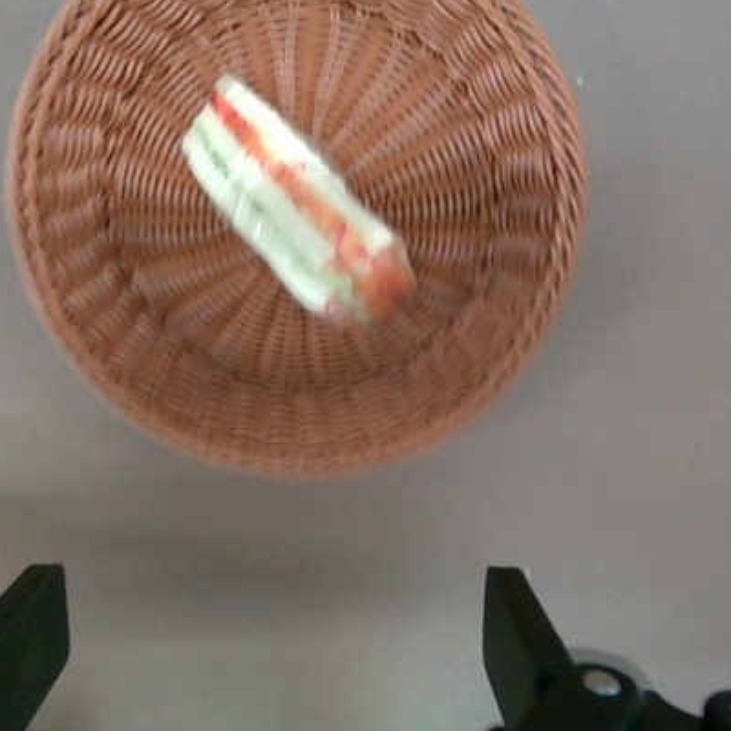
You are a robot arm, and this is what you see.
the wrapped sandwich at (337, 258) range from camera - 29.7 cm.
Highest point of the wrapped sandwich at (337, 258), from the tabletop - 13.0 cm.
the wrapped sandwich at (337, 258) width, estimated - 5.0 cm.
